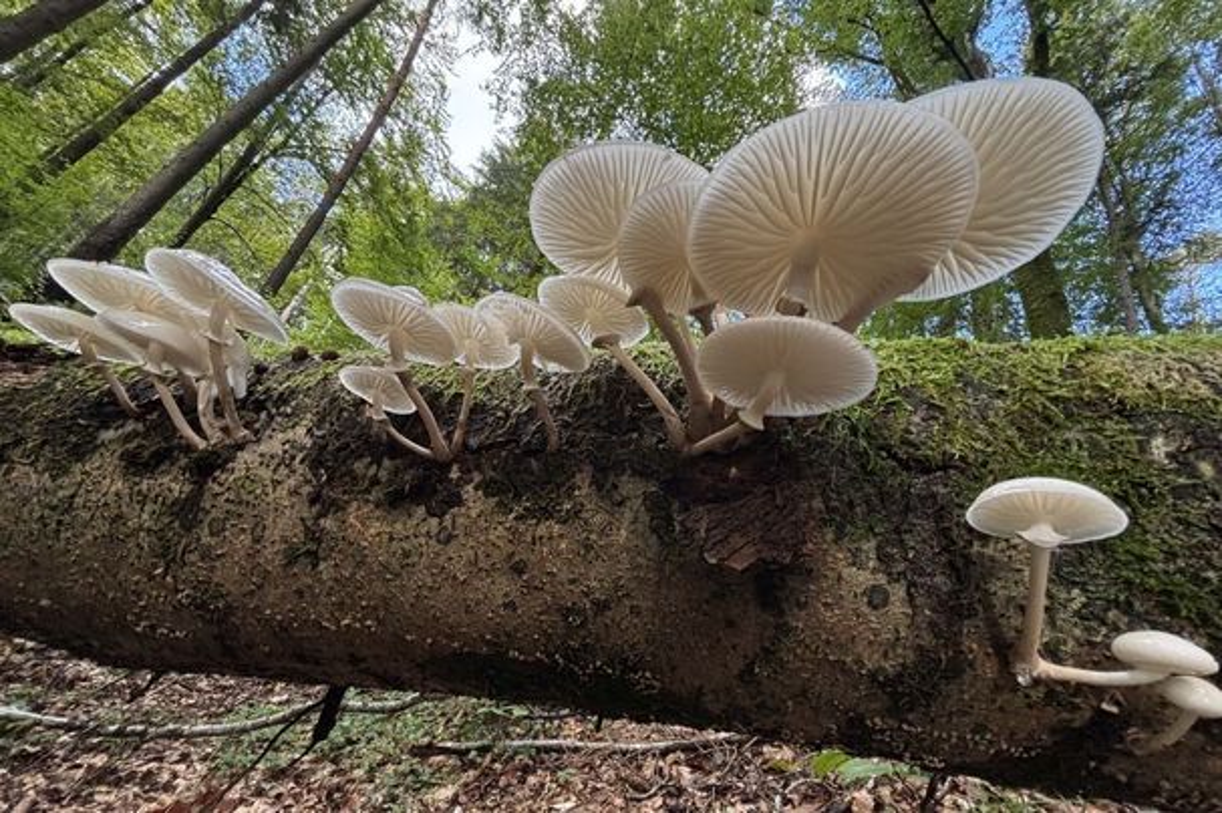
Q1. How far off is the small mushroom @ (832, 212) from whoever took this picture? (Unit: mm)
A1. Around 164 millimeters

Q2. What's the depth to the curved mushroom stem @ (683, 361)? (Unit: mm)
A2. Around 184 millimeters

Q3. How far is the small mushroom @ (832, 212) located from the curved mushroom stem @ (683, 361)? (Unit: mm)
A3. Around 48 millimeters

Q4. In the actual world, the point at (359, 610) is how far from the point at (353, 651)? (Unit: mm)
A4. Around 13 millimeters

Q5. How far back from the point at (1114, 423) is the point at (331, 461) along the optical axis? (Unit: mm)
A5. Around 33 millimeters

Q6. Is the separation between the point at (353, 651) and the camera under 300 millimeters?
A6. Yes

